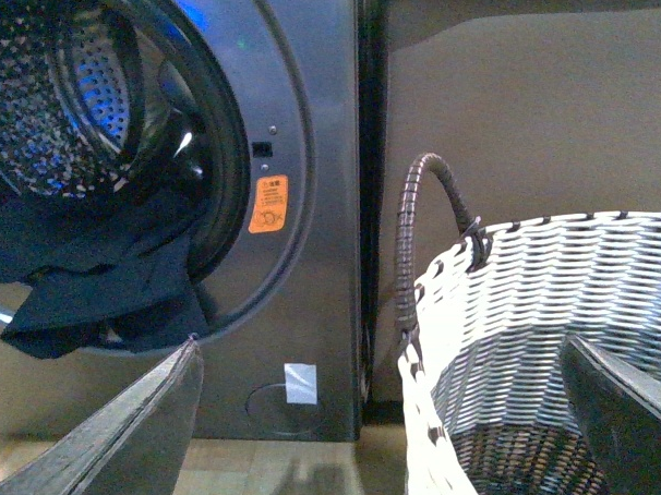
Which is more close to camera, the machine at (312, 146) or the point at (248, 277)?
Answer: That's the machine at (312, 146).
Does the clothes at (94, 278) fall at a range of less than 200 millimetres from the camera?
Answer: no
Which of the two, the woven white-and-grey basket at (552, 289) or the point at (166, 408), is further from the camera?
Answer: Looks like the woven white-and-grey basket at (552, 289).
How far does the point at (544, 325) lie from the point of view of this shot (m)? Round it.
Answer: Its depth is about 0.37 metres.
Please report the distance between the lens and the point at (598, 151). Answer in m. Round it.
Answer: About 0.35 metres.
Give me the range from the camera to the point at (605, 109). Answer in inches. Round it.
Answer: About 13 inches.
